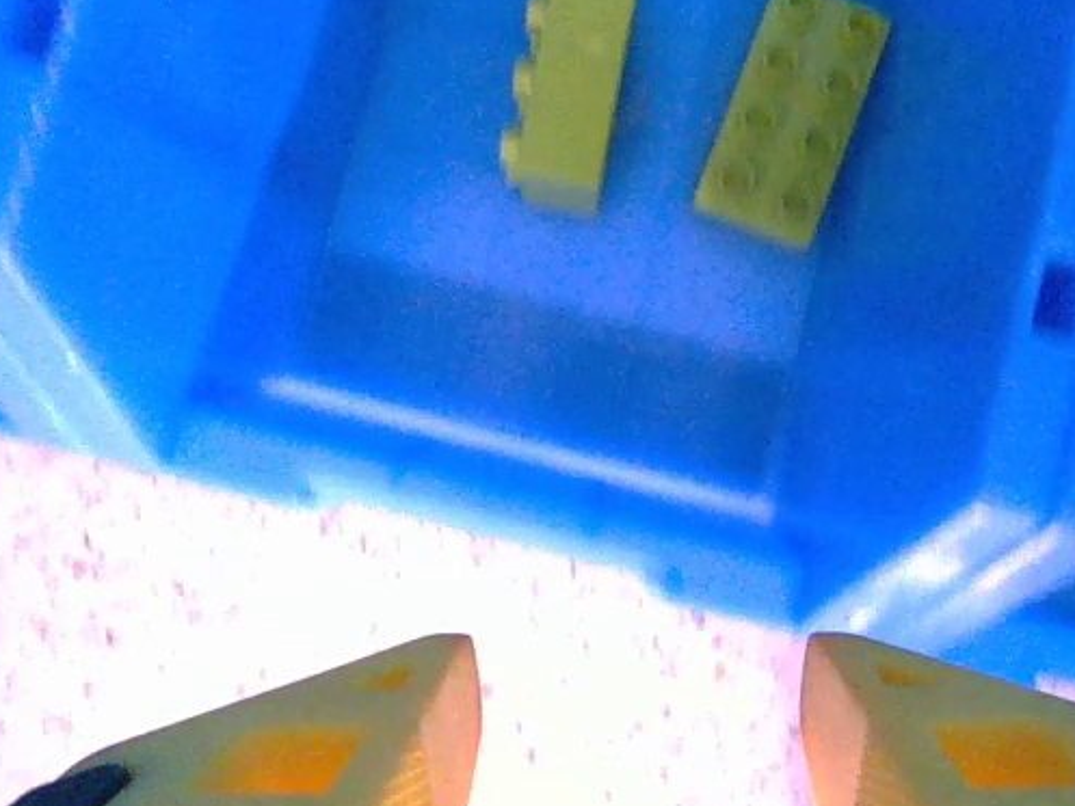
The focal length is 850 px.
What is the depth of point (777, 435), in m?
0.220
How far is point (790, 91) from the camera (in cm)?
21.5
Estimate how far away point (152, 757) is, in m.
0.064
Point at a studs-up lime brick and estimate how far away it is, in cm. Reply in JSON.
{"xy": [797, 109], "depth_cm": 21.5}
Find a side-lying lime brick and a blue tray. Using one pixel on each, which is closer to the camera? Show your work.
Side-lying lime brick: pixel (576, 52), depth ≈ 19.4 cm
Blue tray: pixel (950, 552), depth ≈ 12.6 cm
Depths: 12.6 < 19.4
Closer to the camera: blue tray
